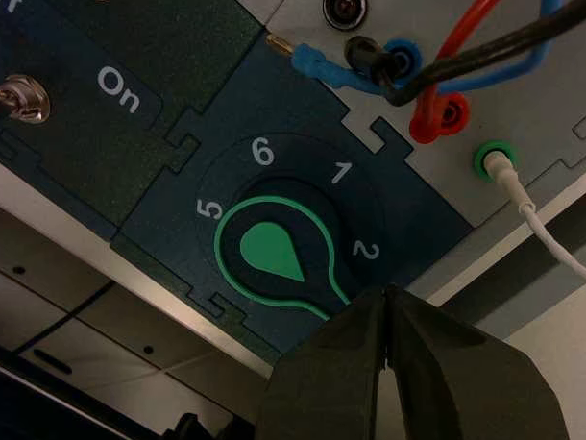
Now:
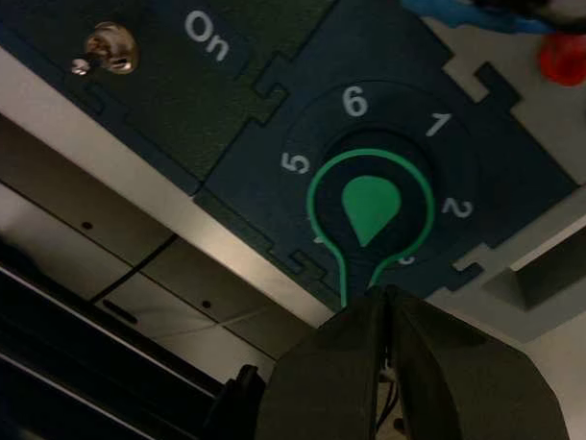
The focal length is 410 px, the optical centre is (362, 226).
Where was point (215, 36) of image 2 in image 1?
[126, 90]
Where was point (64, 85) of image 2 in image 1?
out of view
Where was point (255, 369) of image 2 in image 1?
[194, 417]
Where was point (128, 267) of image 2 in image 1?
[62, 313]
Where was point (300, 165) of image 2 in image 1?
[214, 211]
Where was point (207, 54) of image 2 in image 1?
[120, 106]
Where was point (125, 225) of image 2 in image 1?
[61, 269]
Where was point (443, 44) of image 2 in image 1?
[340, 100]
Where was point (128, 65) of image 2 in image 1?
[39, 116]
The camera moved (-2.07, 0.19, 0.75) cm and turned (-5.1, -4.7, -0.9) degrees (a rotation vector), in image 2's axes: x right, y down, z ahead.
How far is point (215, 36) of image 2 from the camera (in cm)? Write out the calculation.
In image 1: (126, 90)
Lens distortion: small
Without the rotation = (126, 90) rotated by (5.1, 4.7, 0.9) degrees = (164, 52)
Parallax in x = 164 − 215 = -51 px
Pixels from centre = 164 − 362 = -198 px
Depth = (focal length × move right − pixels from centre × move ahead) / parallax = (410 × (-2.07) − (-198) × 0.75) / (-51) = (-848.7 − (-148.5)) / (-51) = -700.2 / (-51) = 13.7 cm
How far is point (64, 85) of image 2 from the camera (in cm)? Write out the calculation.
In image 1: out of view, so can't triangulate
Depth by eye ≈ 15.4 cm
